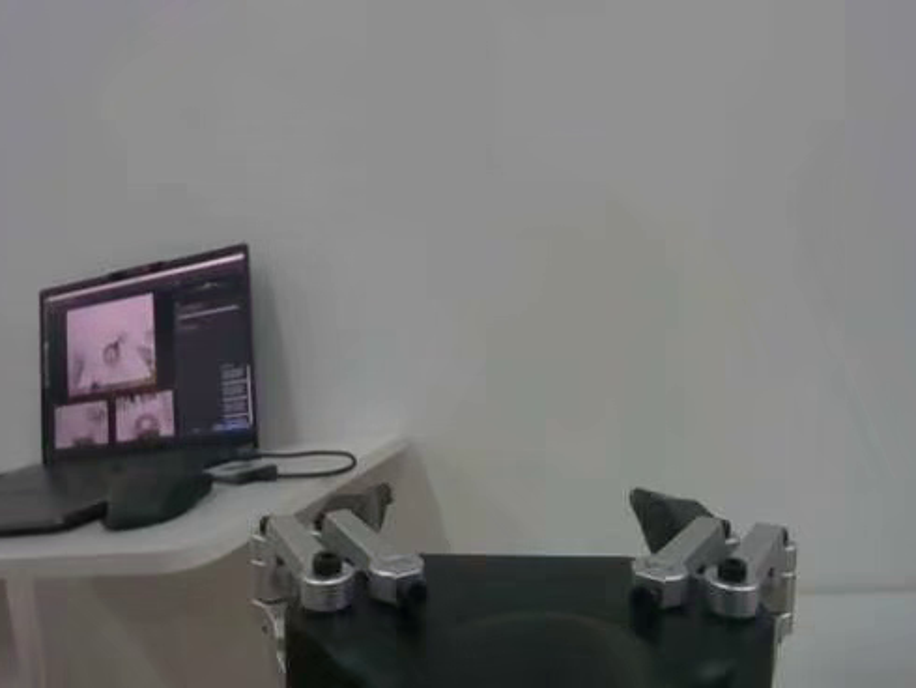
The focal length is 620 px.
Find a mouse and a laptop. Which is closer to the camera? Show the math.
Mouse: at (152, 498), depth ≈ 46.5 cm
Laptop: at (146, 328), depth ≈ 77.0 cm
Comparison: 46.5 < 77.0
Closer: mouse
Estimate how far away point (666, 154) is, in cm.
63.0
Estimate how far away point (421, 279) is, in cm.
70.2
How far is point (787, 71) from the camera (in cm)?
60.0
